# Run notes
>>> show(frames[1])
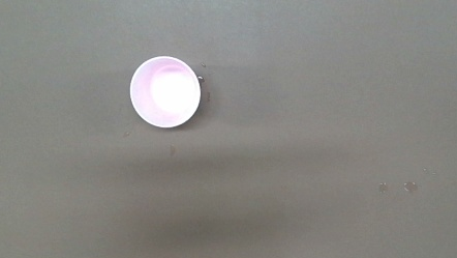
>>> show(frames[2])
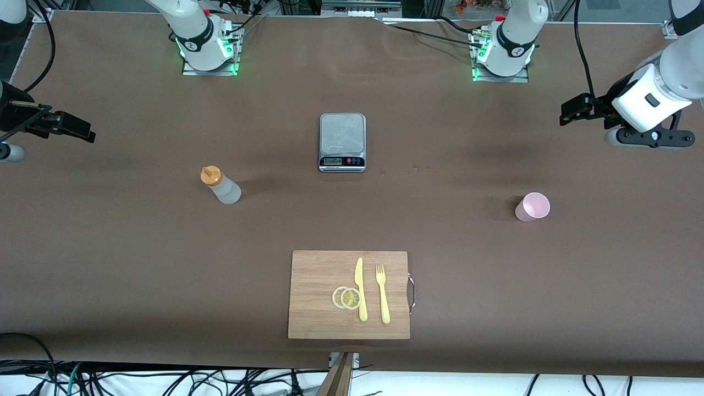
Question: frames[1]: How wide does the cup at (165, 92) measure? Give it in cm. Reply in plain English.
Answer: About 7.7 cm.

